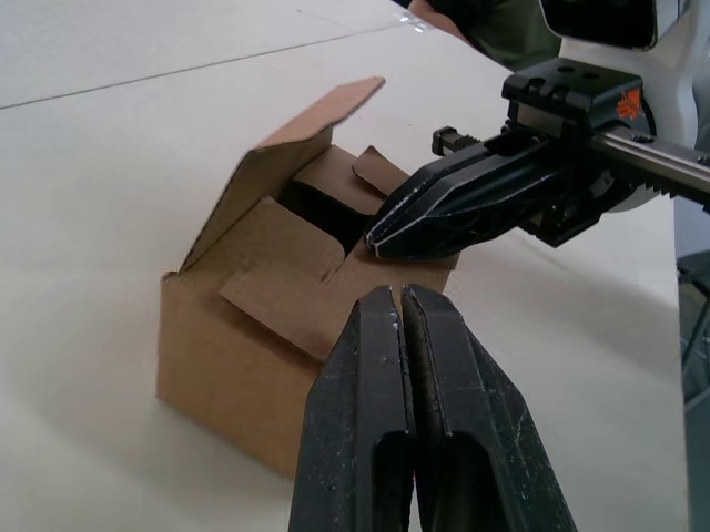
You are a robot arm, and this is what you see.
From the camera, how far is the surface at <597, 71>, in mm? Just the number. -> 152
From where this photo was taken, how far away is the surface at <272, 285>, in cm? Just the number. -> 11.7
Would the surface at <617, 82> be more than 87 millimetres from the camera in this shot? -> yes
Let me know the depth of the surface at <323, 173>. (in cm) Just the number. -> 15.9
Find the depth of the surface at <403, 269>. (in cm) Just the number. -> 13.5
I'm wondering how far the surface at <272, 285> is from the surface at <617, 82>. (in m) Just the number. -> 0.131
